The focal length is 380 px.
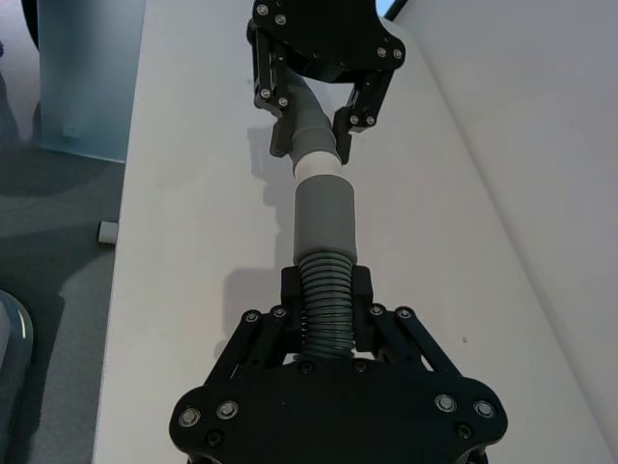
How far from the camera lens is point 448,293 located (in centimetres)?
40.5

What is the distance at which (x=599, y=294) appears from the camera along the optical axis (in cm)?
43.1

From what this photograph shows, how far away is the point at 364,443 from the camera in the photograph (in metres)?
0.103

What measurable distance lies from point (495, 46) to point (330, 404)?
0.615 metres

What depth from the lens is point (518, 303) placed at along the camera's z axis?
43.2cm

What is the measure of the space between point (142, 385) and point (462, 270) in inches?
13.43

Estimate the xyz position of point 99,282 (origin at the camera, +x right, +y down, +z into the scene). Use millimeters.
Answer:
(-685, 165, 1223)

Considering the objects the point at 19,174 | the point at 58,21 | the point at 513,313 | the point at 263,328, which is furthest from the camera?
the point at 19,174

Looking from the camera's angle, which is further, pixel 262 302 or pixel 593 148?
pixel 593 148

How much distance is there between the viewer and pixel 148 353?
0.264 metres

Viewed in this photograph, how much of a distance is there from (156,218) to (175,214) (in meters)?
0.016

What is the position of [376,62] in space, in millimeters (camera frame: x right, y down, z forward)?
(37, -97, 215)

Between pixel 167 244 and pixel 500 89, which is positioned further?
pixel 500 89

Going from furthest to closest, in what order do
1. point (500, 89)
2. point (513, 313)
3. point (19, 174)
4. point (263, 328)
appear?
point (19, 174) > point (500, 89) > point (513, 313) > point (263, 328)

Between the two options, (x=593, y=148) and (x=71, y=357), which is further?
(x=71, y=357)

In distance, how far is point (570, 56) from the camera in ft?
1.511

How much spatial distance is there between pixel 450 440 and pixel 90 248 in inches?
55.09

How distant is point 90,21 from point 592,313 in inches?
49.73

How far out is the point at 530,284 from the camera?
0.455 metres

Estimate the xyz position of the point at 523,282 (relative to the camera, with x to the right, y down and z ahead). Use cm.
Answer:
(25.5, 6.1, 45.2)

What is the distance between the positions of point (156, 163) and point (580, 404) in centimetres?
49.0

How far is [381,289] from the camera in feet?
1.222

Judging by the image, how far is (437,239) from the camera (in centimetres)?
44.3
